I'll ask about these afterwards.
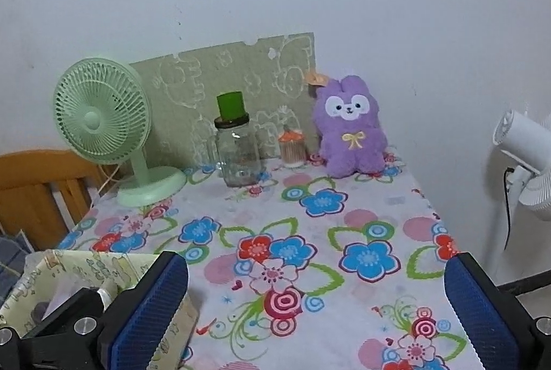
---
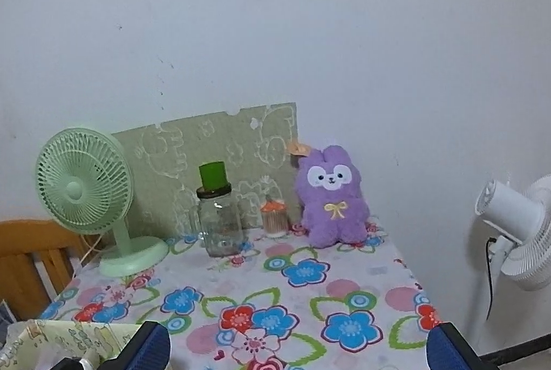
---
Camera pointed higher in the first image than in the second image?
no
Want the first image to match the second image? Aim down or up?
up
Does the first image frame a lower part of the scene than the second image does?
yes
